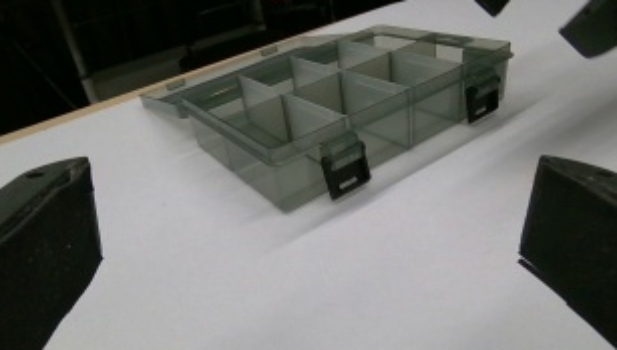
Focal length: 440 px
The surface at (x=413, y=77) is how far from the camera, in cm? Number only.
32.0
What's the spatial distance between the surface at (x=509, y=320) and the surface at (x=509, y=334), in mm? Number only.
6
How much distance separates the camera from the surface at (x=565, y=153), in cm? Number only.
25.7
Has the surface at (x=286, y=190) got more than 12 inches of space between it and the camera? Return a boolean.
false
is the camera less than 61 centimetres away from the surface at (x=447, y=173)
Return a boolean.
true
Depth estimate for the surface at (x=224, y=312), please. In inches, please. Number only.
7.3
